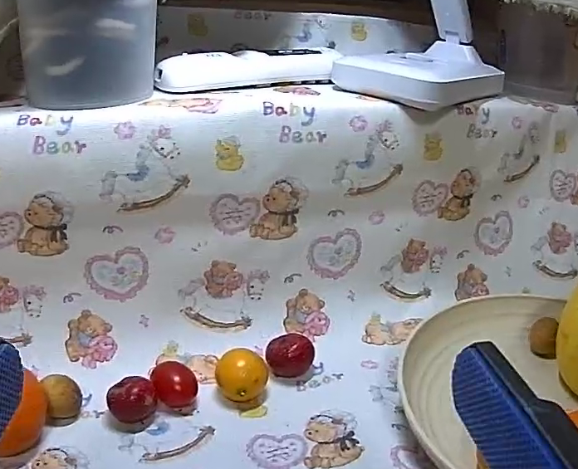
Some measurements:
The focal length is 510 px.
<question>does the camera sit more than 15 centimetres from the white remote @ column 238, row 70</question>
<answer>Yes</answer>
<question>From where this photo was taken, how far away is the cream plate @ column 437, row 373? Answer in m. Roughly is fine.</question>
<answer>About 0.28 metres</answer>
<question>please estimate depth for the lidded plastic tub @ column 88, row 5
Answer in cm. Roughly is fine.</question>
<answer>About 23 centimetres</answer>
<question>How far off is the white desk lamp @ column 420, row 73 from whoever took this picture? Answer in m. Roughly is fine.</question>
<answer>About 0.29 metres</answer>
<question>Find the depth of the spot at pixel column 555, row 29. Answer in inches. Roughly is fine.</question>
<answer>About 13 inches</answer>
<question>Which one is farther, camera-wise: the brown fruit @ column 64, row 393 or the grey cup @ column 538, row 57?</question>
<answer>The grey cup</answer>
